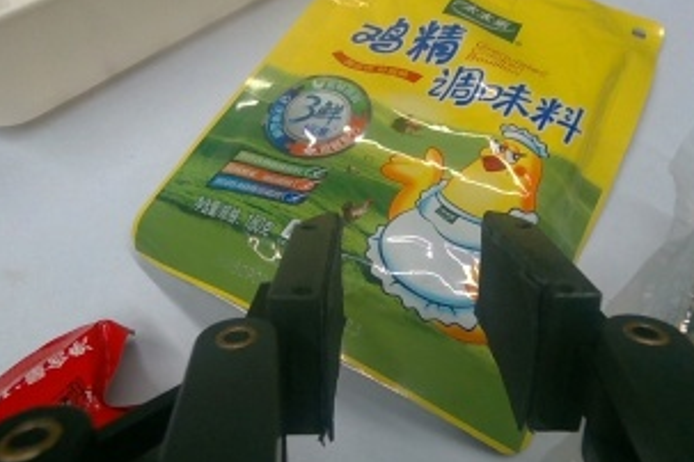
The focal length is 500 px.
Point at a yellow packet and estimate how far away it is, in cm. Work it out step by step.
Location: (440, 104)
Edge pixels: (262, 66), (585, 240)
Apparent size = √((585 - 262)² + (240 - 66)²) = 367 px
Actual size ≈ 14.3 cm
Depth = focal length · actual size / apparent size = 500 · 14.3 / 367 = 19.5 cm
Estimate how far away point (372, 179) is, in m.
0.17
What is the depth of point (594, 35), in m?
0.21
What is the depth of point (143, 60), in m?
0.23
